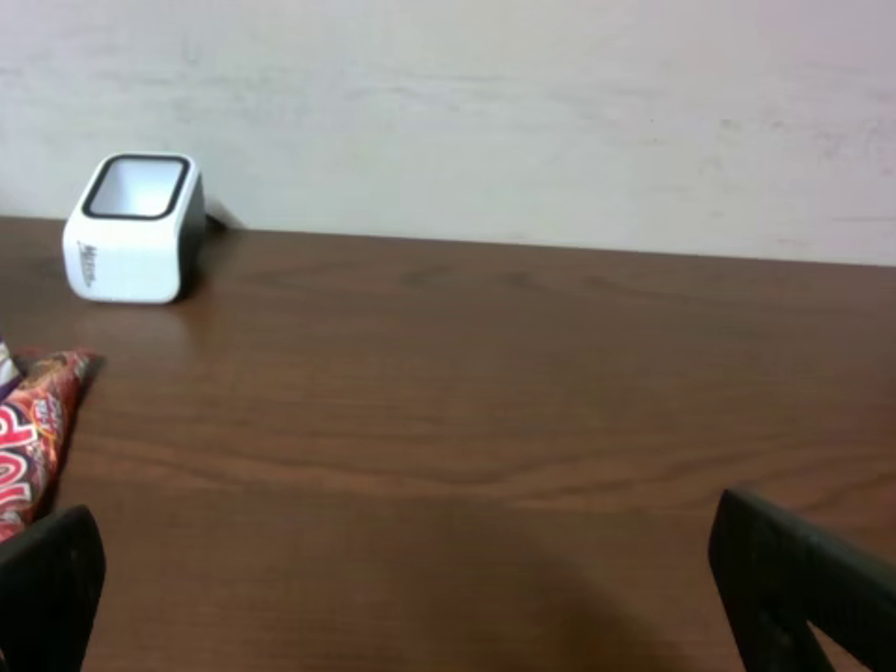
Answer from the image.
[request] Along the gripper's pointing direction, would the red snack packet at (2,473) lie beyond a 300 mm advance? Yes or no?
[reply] no
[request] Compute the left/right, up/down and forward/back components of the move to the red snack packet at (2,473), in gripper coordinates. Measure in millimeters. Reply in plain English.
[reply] In the gripper's frame, the offset from the fingertips to the red snack packet at (2,473) is 193 mm to the left, 113 mm down and 166 mm forward.
